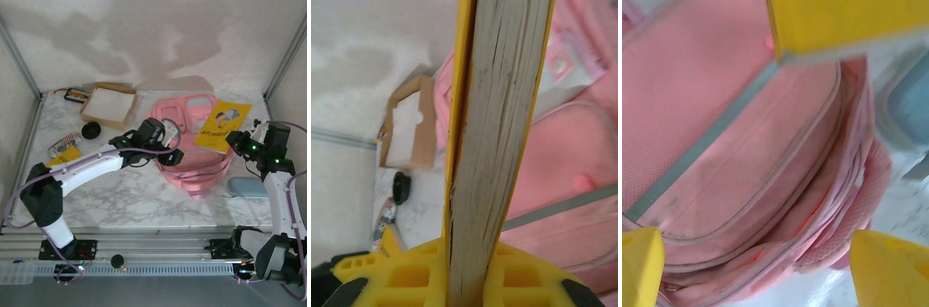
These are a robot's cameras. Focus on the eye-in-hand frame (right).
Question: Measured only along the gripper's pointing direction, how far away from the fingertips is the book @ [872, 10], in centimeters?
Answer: 6.5 cm

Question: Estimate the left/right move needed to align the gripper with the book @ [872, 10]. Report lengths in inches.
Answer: right 1.9 in

